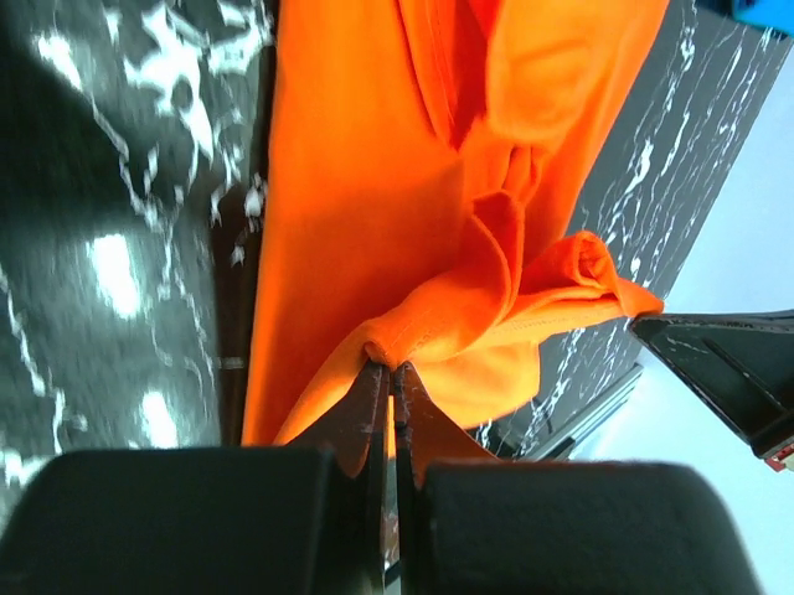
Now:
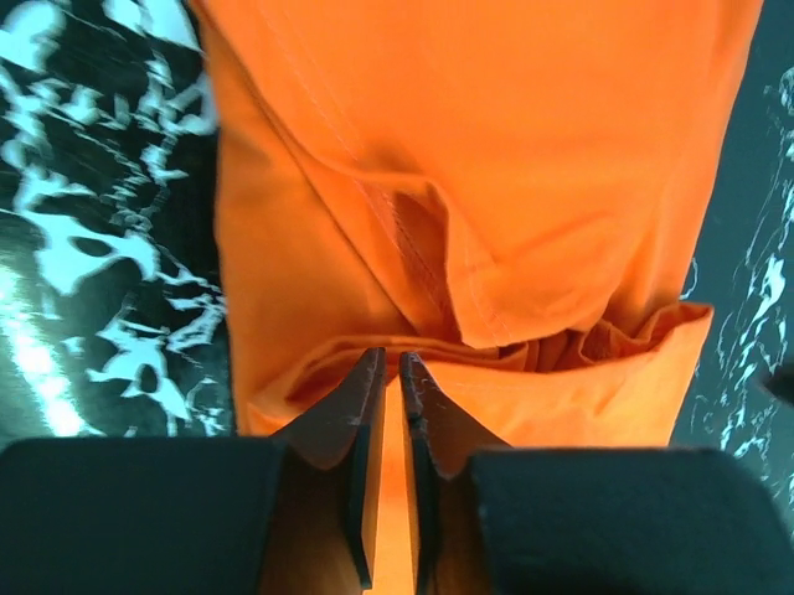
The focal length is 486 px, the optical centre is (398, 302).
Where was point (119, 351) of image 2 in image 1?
[158, 48]
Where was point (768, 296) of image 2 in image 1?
[638, 175]
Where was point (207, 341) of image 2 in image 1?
[245, 70]
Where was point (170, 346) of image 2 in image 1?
[209, 61]
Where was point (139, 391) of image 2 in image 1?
[171, 104]
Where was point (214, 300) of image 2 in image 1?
[259, 19]
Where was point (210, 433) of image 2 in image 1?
[229, 177]
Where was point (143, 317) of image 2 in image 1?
[188, 13]
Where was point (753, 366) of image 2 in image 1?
[614, 233]
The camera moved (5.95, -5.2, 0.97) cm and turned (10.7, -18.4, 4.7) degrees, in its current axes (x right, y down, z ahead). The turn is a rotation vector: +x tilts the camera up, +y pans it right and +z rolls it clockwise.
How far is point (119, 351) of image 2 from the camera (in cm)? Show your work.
Match in image 1: (158, 48)
Lens distortion: small
Without the rotation = (158, 48) rotated by (-10.7, 18.4, -4.7) degrees = (327, 184)
Parallax in x = 327 - 119 = 208 px
Pixels from centre = 327 - 398 = -71 px
Depth = (focal length * move right - pixels from centre * move ahead) / parallax = (486 * 5.95 - (-71) * 0.97) / 208 = (2891.7 - (-68.87)) / 208 = 2960.57 / 208 = 14.2 cm
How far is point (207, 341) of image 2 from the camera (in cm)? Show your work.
Match in image 1: (245, 70)
Lens distortion: small
Without the rotation = (245, 70) rotated by (-10.7, 18.4, -4.7) degrees = (398, 188)
Parallax in x = 398 - 207 = 191 px
Pixels from centre = 398 - 398 = 0 px
Depth = (focal length * move right - pixels from centre * move ahead) / parallax = (486 * 5.95 - 0 * 0.97) / 191 = (2891.7 - 0) / 191 = 2891.7 / 191 = 15.1 cm
